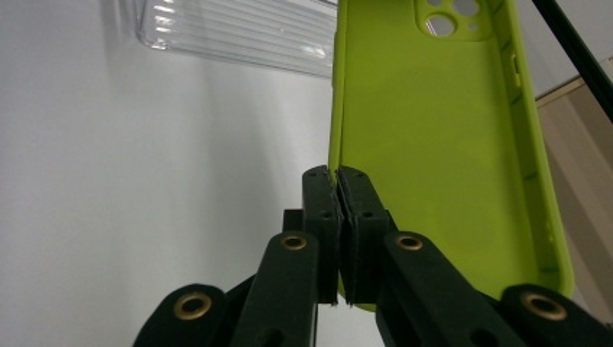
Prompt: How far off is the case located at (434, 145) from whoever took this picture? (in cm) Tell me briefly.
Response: The range from the camera to the case located at (434, 145) is 12.4 centimeters.

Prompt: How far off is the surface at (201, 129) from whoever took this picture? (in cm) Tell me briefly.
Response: The range from the camera to the surface at (201, 129) is 20.7 centimeters.

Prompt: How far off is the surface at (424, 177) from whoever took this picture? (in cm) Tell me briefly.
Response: The range from the camera to the surface at (424, 177) is 11.7 centimeters.

